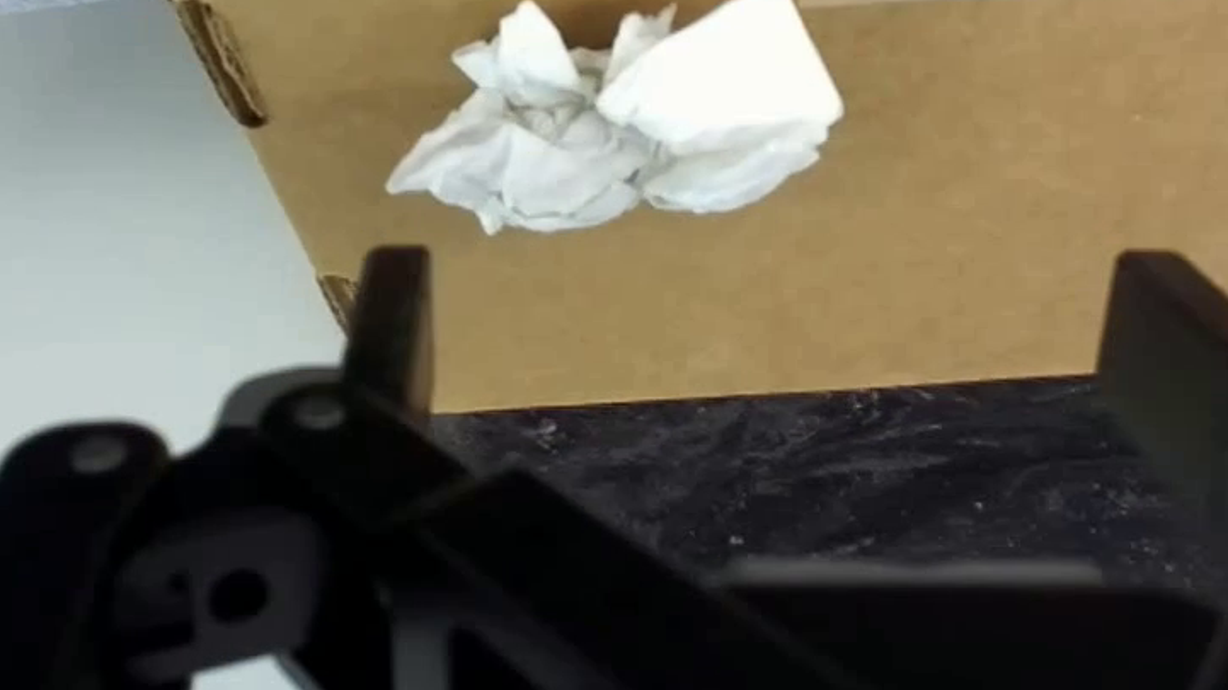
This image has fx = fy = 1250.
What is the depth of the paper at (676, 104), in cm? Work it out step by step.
True size: about 6.9 cm
Edges: (443, 124), (837, 91)
Size in the image = sqrt((837 - 443)^2 + (124 - 91)^2) = 395 px
Distance = focal length * true size / size in the image = 1250 * 6.9 / 395 = 21.8 cm
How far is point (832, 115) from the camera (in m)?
0.218
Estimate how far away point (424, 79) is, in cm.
25.5
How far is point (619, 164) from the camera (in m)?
0.228
